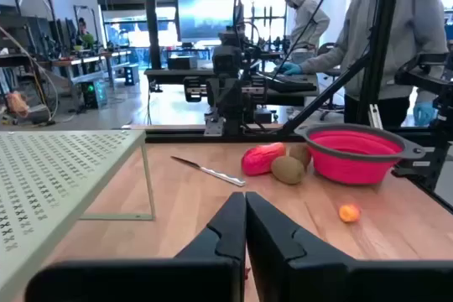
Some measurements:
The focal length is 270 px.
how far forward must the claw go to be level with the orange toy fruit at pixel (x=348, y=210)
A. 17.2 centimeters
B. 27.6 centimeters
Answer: B.
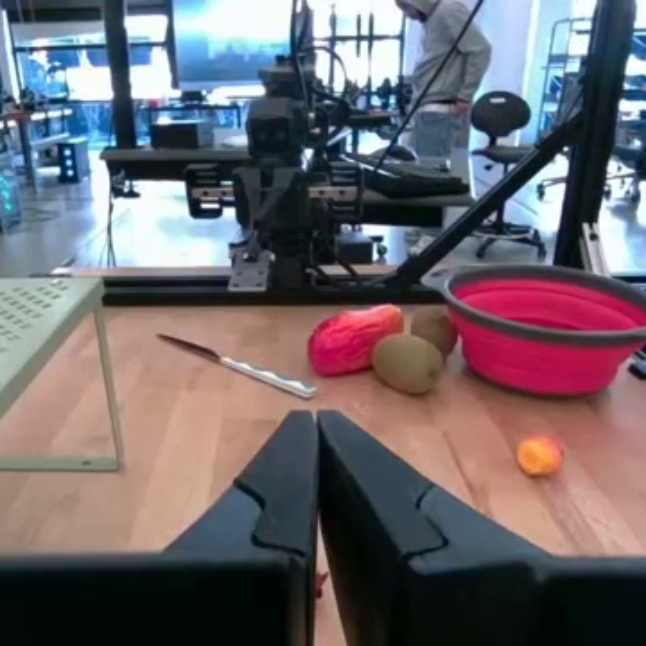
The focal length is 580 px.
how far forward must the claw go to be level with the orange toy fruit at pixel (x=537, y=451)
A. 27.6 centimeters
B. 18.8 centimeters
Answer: A.
